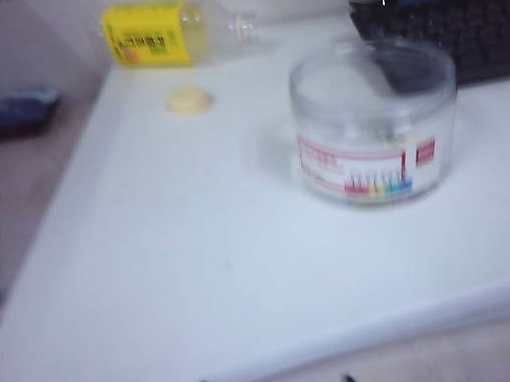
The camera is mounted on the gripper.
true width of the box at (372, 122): 9.3 cm
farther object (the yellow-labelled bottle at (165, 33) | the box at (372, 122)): The yellow-labelled bottle
